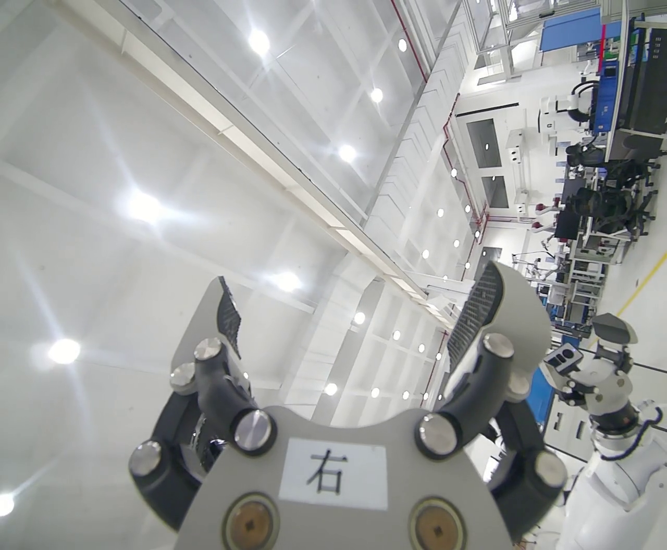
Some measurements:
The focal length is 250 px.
Q1. Of the point at (x=391, y=382) and the point at (x=301, y=298), which sits deeper in the scene?
A1. point at (x=391, y=382)

Q2. Of the point at (x=263, y=242) and the point at (x=464, y=217), which sits deeper in the scene?
A2. point at (x=464, y=217)

Q3. Of the point at (x=294, y=265) and the point at (x=127, y=175), which sits deeper in the scene?
A3. point at (x=294, y=265)

